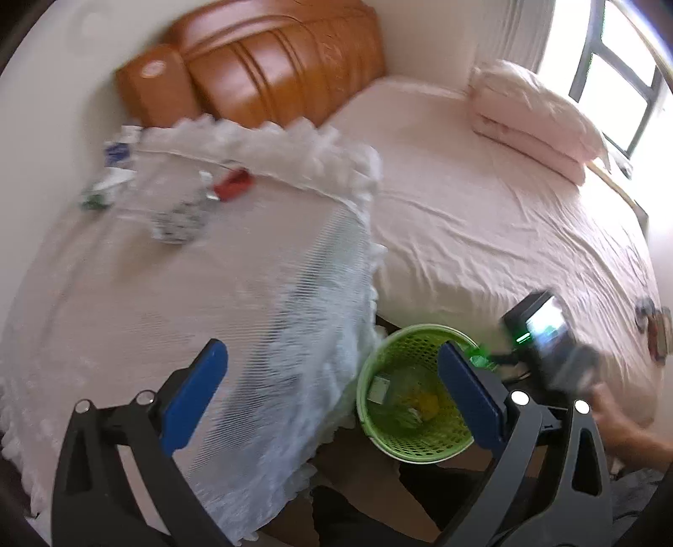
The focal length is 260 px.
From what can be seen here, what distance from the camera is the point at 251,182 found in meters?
0.260

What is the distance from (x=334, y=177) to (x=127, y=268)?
246mm

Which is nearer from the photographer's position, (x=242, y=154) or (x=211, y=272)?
(x=211, y=272)

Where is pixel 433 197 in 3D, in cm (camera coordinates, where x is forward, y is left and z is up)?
(66.6, -28.4, 21.3)

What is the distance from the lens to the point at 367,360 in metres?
0.440

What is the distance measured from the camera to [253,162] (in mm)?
273

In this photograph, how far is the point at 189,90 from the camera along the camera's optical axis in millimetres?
405

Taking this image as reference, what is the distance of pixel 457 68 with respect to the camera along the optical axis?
3.400 ft

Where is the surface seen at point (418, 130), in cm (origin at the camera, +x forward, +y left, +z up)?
(85.6, -33.7, 55.9)

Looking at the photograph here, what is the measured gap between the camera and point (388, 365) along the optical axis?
1.935 ft

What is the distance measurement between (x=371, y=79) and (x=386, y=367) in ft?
4.501

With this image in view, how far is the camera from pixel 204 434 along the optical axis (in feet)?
0.470

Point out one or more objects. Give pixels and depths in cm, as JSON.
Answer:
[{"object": "headboard", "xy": [274, 63], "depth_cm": 54.7}, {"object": "white cover", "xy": [253, 261], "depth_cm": 21.2}, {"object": "bed sheet", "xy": [484, 219], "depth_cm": 62.8}, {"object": "green basket", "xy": [404, 425], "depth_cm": 55.0}]

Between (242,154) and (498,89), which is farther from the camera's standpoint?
(498,89)

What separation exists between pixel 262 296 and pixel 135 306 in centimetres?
13.5

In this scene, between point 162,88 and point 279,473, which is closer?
point 279,473

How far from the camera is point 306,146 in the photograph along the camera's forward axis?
266 mm

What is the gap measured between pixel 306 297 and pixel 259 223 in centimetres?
8.5
